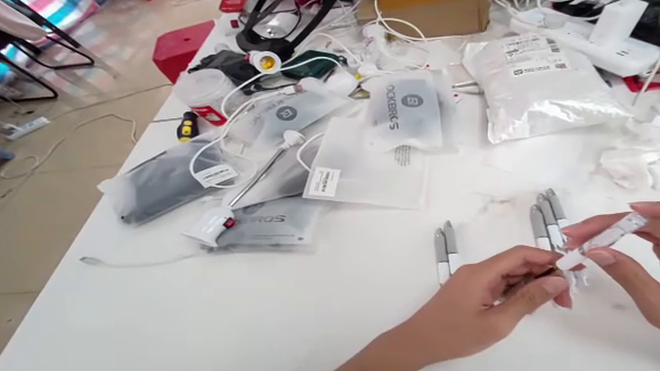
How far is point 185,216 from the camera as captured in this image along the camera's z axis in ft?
1.809

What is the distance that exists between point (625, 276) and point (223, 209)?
0.429 m

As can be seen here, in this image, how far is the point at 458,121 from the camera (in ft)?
1.564

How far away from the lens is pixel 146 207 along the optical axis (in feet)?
1.854

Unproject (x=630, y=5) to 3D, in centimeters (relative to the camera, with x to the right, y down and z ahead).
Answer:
(38.2, -30.8, 39.4)

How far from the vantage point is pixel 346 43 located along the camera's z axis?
0.747 meters

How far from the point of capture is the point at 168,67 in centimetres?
161.6

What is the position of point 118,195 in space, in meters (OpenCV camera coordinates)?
(-0.288, 0.022, 0.601)

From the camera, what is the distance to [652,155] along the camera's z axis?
0.317 meters

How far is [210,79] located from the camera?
2.139ft

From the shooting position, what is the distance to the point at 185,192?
56.5 cm

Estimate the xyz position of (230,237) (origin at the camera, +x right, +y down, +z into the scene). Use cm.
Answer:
(-11.1, 8.4, 46.6)

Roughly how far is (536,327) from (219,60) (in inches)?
29.48

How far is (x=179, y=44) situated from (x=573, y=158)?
1.668 m

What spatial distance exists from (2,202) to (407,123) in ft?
7.630

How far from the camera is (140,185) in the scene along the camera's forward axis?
57.8cm
